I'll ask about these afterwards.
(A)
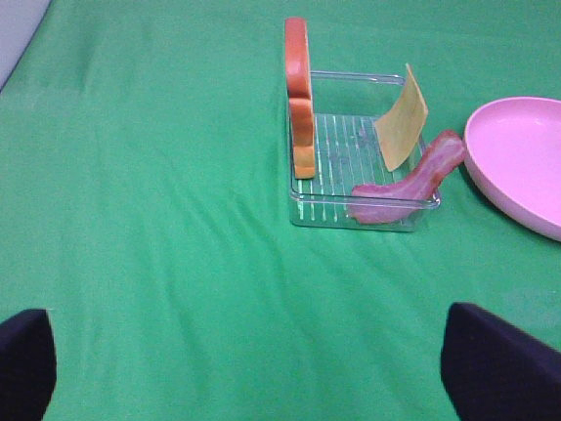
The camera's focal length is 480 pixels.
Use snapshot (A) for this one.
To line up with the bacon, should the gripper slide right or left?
Right
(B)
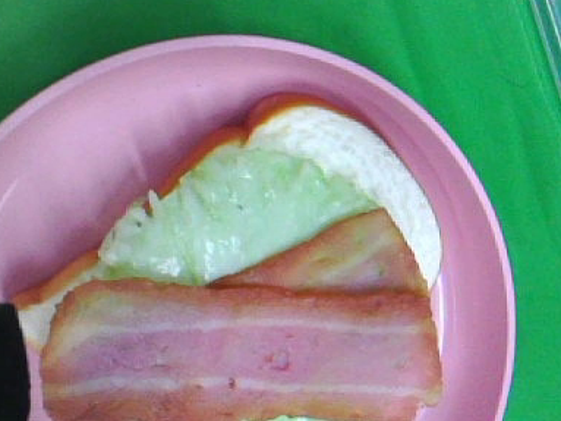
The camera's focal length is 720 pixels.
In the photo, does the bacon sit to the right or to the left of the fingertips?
Left
